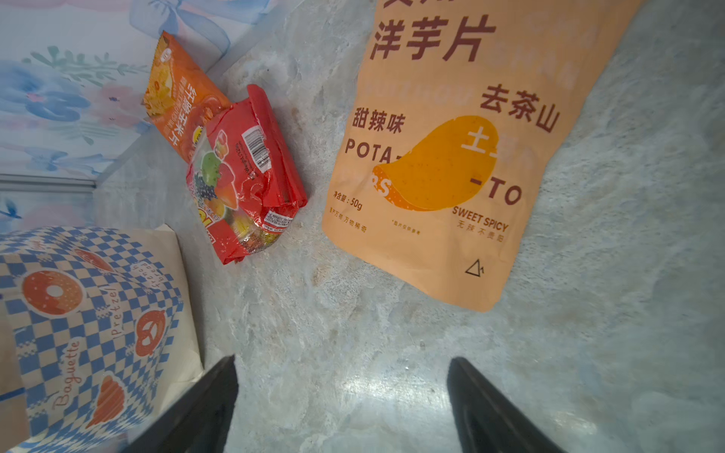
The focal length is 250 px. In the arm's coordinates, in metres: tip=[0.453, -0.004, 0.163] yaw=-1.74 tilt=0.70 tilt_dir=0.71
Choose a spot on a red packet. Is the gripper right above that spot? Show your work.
Red packet: pixel (242, 176)
Spot straight below the gripper: (429, 295)
Error right in the image ~ -0.194 m
Error up in the image ~ 0.094 m
Image right, in the arm's axes = (cos(yaw), sin(yaw)) = (cos(-1.74), sin(-1.74)) = (-0.168, -0.986)
Image up, in the arm's axes = (-sin(yaw), cos(yaw)) = (0.986, -0.168)
Move = error right * image right + error up * image up = -0.194 * (-0.168, -0.986) + 0.094 * (0.986, -0.168) = (0.125, 0.175) m
New position = tip + move = (0.453, -0.004) + (0.125, 0.175) = (0.578, 0.171) m
Distance to move = sqrt(0.125**2 + 0.175**2) = 0.215 m
Lined up (within 0.02 m)? 0.215 >= 0.02, so no
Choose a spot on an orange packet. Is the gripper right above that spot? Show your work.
Orange packet: pixel (180, 102)
Spot straight below the gripper: (429, 295)
Error right in the image ~ -0.331 m
Error up in the image ~ 0.197 m
Image right, in the arm's axes = (cos(yaw), sin(yaw)) = (cos(-1.74), sin(-1.74)) = (-0.168, -0.986)
Image up, in the arm's axes = (-sin(yaw), cos(yaw)) = (0.986, -0.168)
Move = error right * image right + error up * image up = -0.331 * (-0.168, -0.986) + 0.197 * (0.986, -0.168) = (0.250, 0.293) m
New position = tip + move = (0.453, -0.004) + (0.250, 0.293) = (0.703, 0.289) m
Distance to move = sqrt(0.250**2 + 0.293**2) = 0.385 m
Lined up (within 0.02 m)? 0.385 >= 0.02, so no
